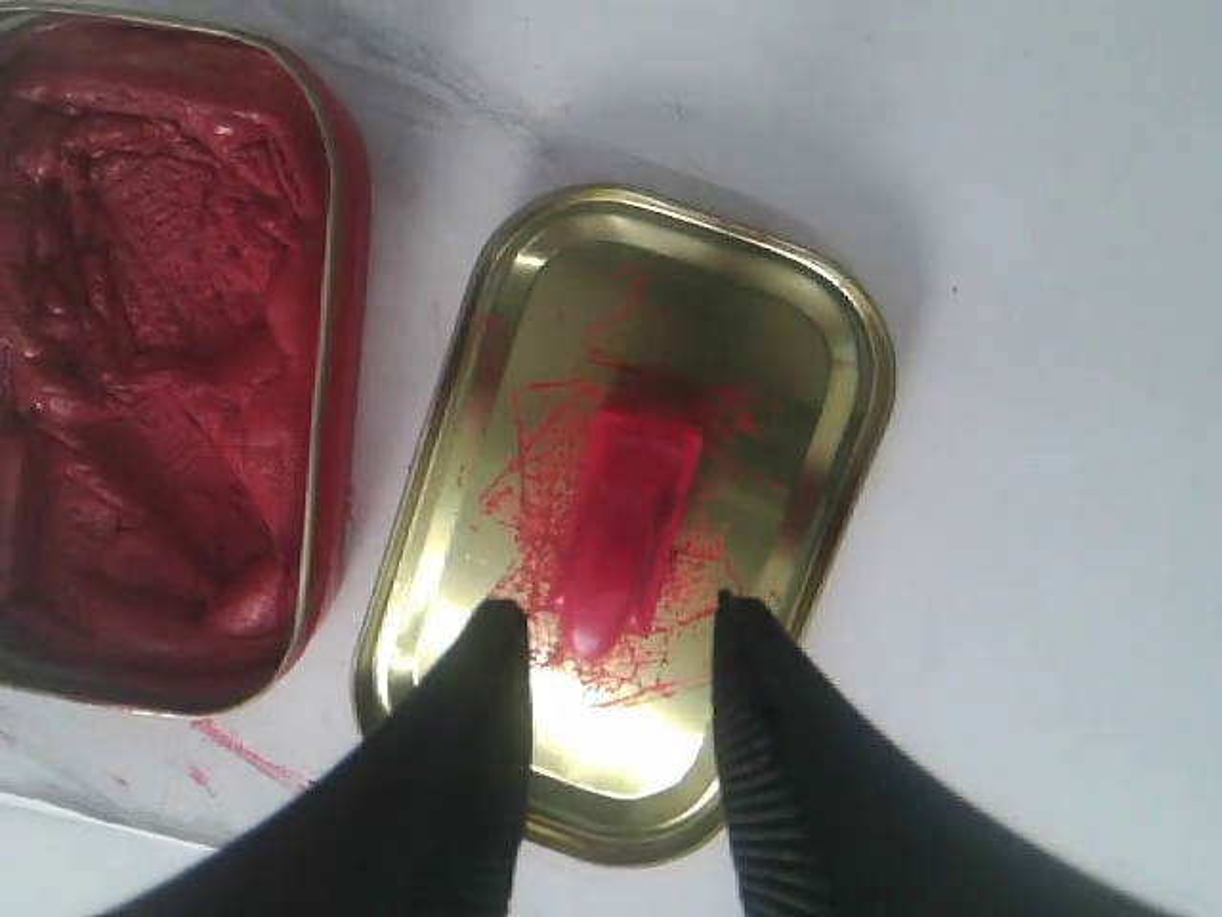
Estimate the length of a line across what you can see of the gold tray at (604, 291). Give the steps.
Actual size ≈ 8.6 cm
Edges: (419, 451), (814, 599)
Size in pixels = √((814 - 419)² + (599 - 451)²) = 422 px
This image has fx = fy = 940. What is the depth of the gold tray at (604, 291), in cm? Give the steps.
Depth = focal length · actual size / size in pixels = 940 · 8.6 / 422 = 19.2 cm
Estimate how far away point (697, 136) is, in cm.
18.5
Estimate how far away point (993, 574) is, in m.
0.193
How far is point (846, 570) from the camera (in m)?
0.195
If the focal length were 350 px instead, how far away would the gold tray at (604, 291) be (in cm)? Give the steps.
Depth = focal length · actual size / size in pixels = 350 · 8.6 / 422 = 7.1 cm
